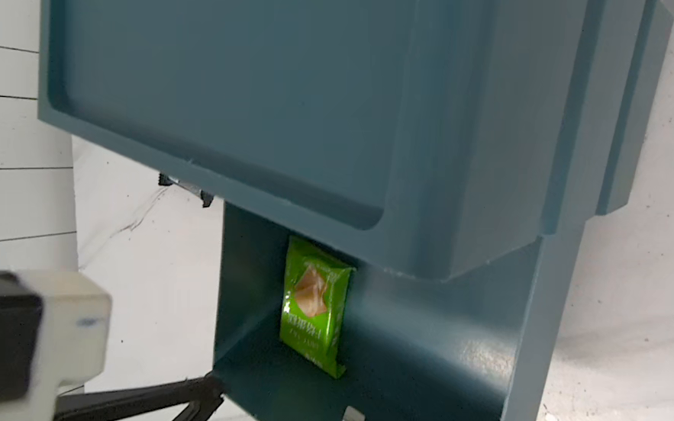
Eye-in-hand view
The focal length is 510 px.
For this image, determine the depth of point <608, 61>. (Unit: cm) Just the number.
15.9

distance camera point <429, 220>
(Unit: cm) Just the number.
10.5

Please identify which of point <594, 43> and point <49, 221> is nearest the camera.
point <594, 43>

How far away does point <405, 237> sit from the point where this was shot, in cm? Just the number.
10.8

Report the depth value at point <307, 54>. (Unit: cm) Just the number.
12.7

Measure point <608, 61> to point <594, 43>, straight line. (Unit: cm) Just the number.
2.3

Quick one: depth of point <262, 207>, in cm? Just the number.
14.0

